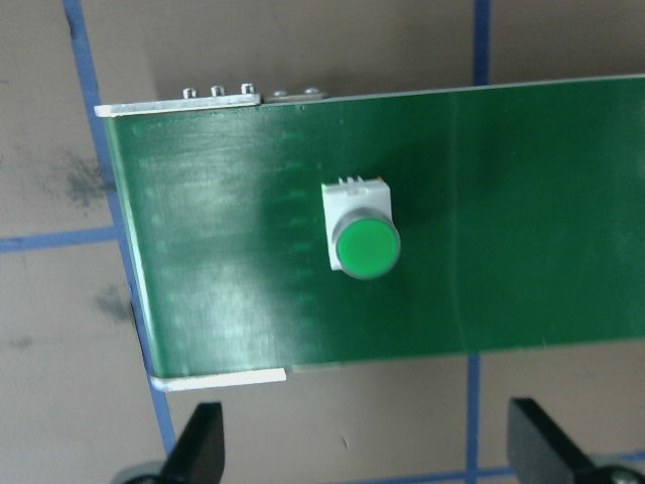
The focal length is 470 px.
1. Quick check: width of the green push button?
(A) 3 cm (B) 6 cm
(A)
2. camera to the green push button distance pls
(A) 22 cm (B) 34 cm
(A)
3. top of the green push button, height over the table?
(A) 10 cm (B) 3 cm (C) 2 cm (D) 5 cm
(A)
